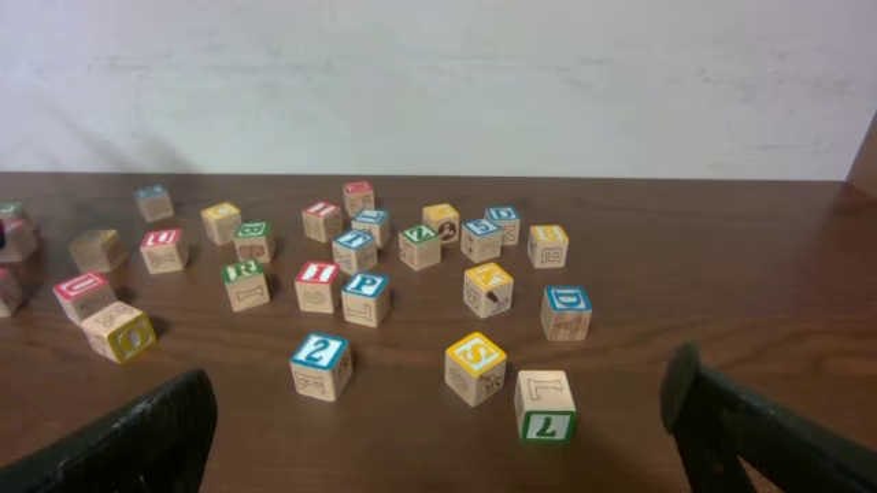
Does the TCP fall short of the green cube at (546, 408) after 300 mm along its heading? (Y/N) N
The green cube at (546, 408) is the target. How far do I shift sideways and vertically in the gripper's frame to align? right: 62 mm / down: 118 mm
